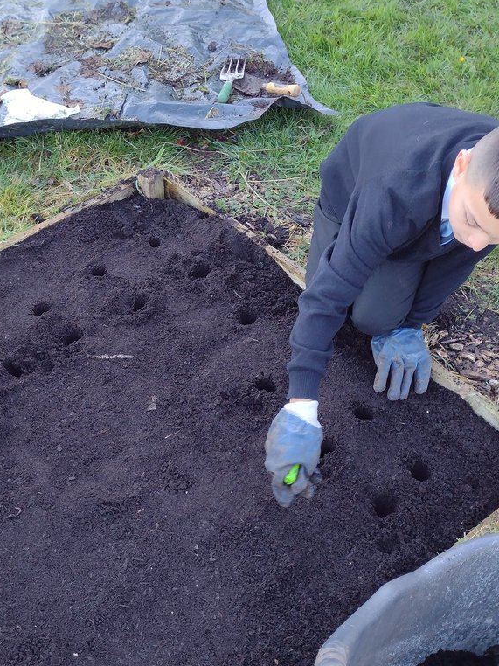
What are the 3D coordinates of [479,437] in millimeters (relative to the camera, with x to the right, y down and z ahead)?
(757, 348, 2332)

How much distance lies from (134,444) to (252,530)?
477 millimetres

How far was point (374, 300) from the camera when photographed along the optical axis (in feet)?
7.89

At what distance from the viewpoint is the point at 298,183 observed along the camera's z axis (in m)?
3.35

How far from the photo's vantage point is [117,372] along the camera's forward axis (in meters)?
2.39

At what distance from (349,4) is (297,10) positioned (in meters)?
0.33

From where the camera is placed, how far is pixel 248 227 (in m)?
2.92

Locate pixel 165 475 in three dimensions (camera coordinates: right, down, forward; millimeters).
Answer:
(-263, 446, 2125)

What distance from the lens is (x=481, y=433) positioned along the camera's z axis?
234 centimetres

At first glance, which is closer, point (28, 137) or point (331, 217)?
point (331, 217)

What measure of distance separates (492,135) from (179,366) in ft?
4.03

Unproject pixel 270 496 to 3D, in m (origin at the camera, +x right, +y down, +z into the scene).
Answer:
(0.06, 0.50, 2.10)

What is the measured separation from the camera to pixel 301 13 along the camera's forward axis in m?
4.50

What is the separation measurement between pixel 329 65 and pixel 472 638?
3.31 metres

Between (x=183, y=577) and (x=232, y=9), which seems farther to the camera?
(x=232, y=9)

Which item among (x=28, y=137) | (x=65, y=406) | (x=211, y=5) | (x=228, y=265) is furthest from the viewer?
(x=211, y=5)

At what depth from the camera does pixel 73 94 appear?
3542 millimetres

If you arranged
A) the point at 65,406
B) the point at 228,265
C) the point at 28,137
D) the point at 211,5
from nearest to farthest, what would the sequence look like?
1. the point at 65,406
2. the point at 228,265
3. the point at 28,137
4. the point at 211,5

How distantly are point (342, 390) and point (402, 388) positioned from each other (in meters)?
0.20

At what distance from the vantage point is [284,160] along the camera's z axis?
3.47m

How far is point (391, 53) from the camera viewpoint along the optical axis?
13.8 feet

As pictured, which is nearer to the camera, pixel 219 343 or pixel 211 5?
pixel 219 343

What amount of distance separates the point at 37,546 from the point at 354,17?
3.85 metres
